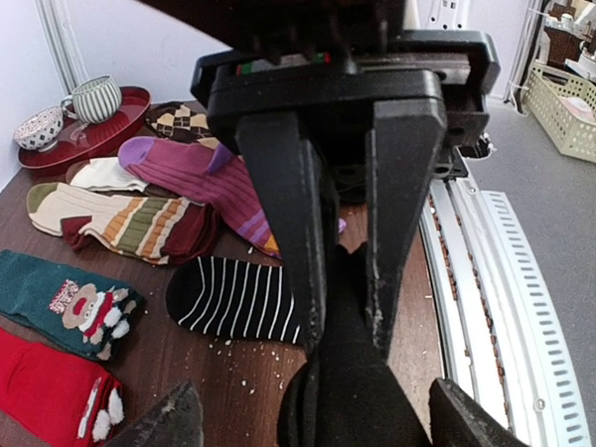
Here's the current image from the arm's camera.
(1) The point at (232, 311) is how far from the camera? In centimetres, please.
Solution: ~29.0 cm
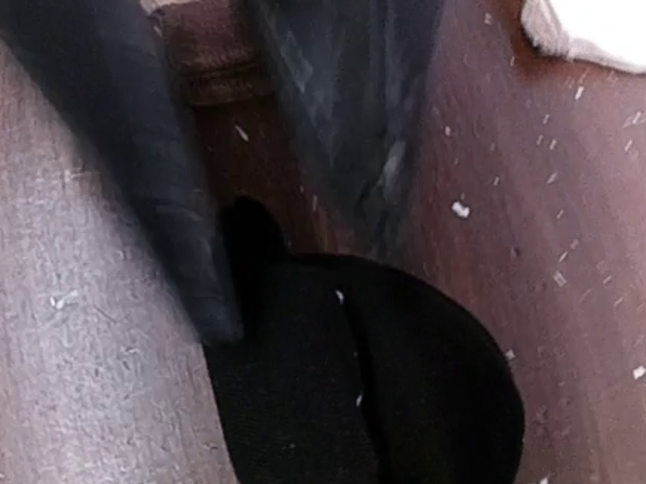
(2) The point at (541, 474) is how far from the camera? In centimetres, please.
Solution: ~11.1 cm
